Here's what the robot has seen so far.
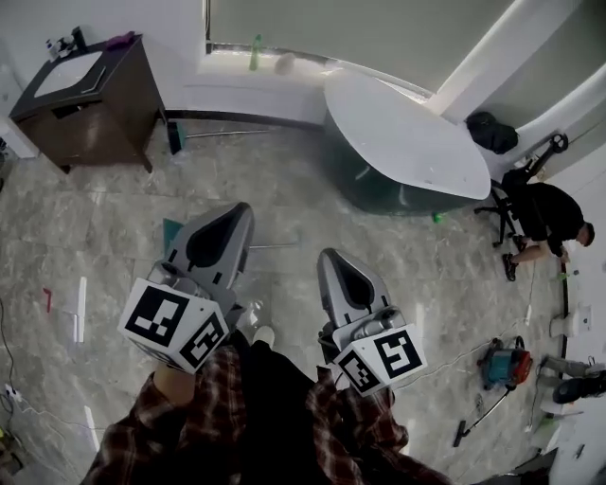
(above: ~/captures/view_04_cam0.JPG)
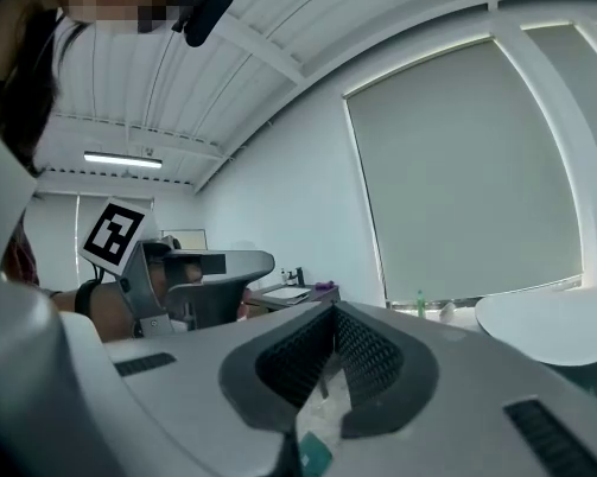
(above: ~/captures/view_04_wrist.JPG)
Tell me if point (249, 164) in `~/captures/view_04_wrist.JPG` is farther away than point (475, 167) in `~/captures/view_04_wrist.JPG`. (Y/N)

Y

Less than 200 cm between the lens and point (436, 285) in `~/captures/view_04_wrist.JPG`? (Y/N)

Y

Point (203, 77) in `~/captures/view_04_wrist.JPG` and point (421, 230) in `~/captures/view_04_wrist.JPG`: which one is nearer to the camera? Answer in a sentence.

Between point (203, 77) in `~/captures/view_04_wrist.JPG` and point (421, 230) in `~/captures/view_04_wrist.JPG`, the one closer to the camera is point (421, 230) in `~/captures/view_04_wrist.JPG`.

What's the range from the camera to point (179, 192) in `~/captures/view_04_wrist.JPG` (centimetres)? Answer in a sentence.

The camera is separated from point (179, 192) in `~/captures/view_04_wrist.JPG` by 407 cm.

